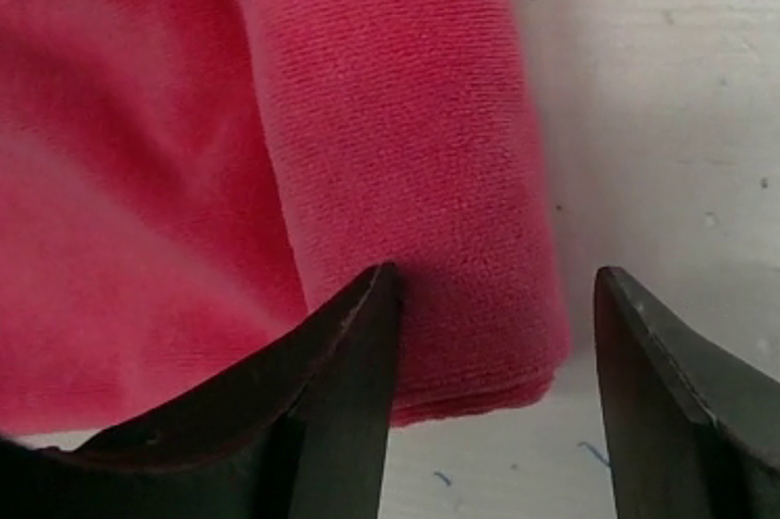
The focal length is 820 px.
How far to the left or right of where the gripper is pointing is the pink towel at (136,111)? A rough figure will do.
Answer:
3in left.
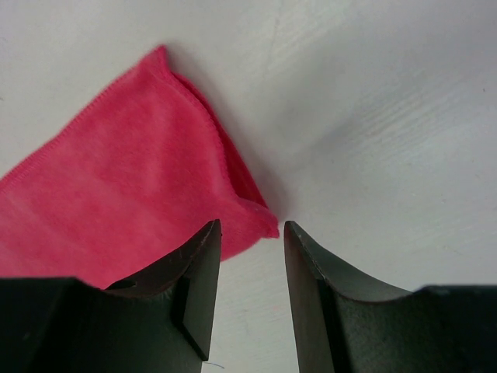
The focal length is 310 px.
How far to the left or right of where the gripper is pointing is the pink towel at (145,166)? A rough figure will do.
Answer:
3in left.
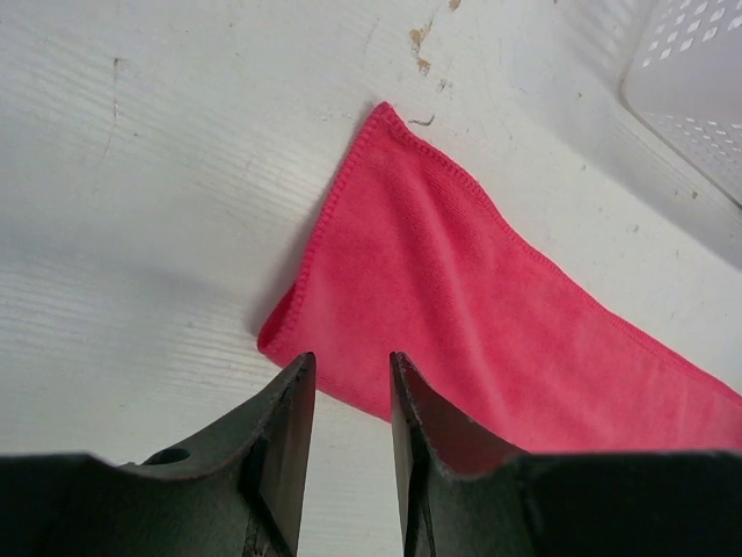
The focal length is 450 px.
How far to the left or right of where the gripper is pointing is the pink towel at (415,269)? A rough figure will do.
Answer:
1in right.
